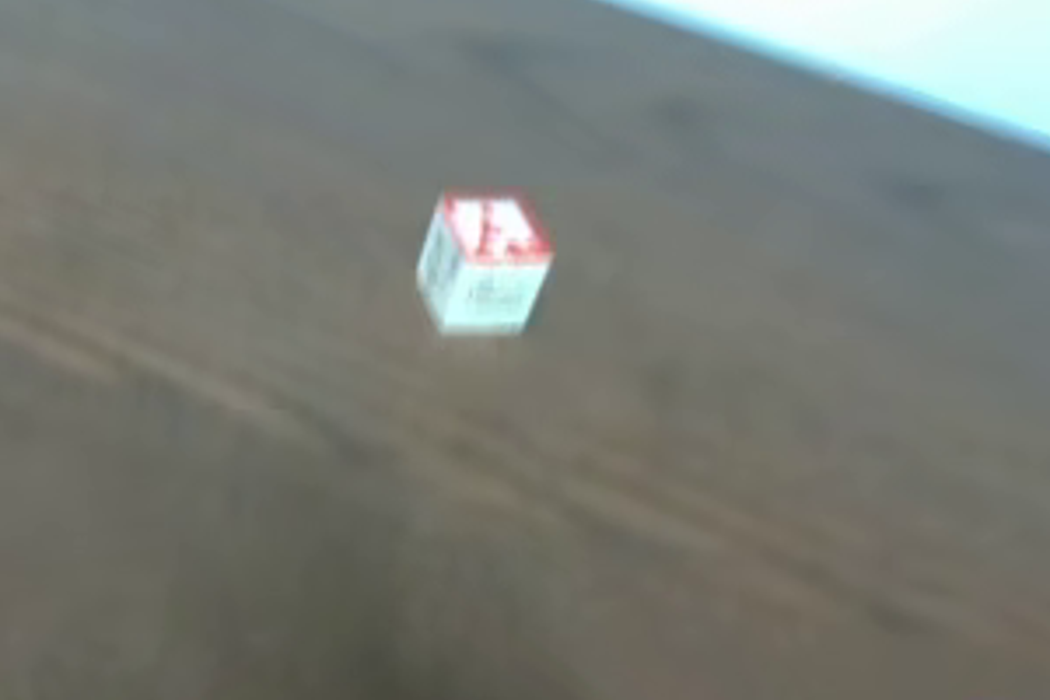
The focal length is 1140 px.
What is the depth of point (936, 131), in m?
0.56
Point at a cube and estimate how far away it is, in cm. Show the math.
Position in the image: (484, 257)
Endpoints: (484, 194), (484, 330)
Apparent span = 330 - 194 = 136 px
Actual span ≈ 4.3 cm
Distance from the camera = focal length * actual span / apparent span = 1140 * 4.3 / 136 = 36.0 cm
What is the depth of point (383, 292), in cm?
37.1
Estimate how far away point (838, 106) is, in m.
0.55
